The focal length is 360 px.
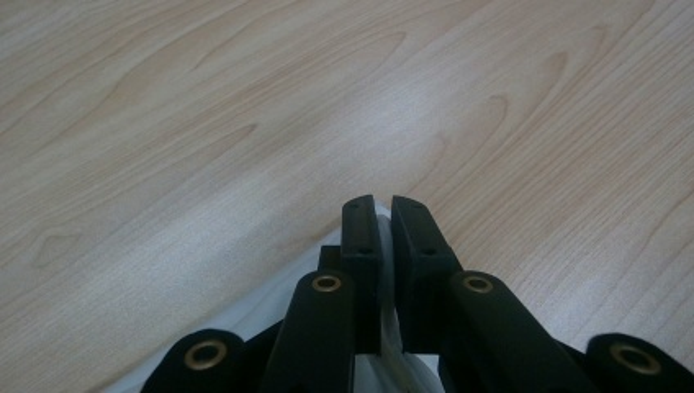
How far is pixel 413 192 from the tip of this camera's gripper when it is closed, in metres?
0.06

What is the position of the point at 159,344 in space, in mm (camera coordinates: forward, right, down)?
(142, -75, 60)

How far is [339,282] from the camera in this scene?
0.07 metres

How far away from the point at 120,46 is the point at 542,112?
227 millimetres

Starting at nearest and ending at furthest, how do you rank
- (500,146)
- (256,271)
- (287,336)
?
(287,336)
(256,271)
(500,146)

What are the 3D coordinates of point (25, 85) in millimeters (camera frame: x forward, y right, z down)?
(176, -160, -55)

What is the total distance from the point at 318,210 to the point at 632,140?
0.17 metres

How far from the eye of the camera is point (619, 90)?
193mm

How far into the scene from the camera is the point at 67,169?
0.16 meters

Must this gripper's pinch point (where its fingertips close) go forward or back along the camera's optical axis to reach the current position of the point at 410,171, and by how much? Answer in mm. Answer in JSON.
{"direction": "forward", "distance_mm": 60}

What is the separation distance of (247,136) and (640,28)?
0.774 ft

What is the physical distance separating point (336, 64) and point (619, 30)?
0.556 feet

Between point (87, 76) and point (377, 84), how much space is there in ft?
0.49

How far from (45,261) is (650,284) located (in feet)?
0.88

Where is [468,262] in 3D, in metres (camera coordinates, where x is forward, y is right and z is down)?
(0.158, 0.055, 0.030)

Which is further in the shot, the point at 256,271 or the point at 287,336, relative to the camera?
the point at 256,271

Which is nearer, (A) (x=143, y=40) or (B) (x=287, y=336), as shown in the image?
(B) (x=287, y=336)

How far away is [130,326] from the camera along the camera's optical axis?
144 mm

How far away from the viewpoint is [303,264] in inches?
6.10

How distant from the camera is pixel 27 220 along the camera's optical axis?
0.510ft

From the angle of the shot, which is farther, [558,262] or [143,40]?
[143,40]

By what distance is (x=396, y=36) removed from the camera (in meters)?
0.20

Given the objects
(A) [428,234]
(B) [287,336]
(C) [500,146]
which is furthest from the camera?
(C) [500,146]

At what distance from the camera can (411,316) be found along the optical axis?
0.07 meters

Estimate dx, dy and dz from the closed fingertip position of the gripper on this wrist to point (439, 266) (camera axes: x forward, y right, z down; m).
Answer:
(-0.040, 0.009, 0.008)

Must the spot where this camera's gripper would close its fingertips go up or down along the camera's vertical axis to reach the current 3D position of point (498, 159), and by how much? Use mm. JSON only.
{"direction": "up", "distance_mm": 25}

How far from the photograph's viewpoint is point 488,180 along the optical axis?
17.2cm
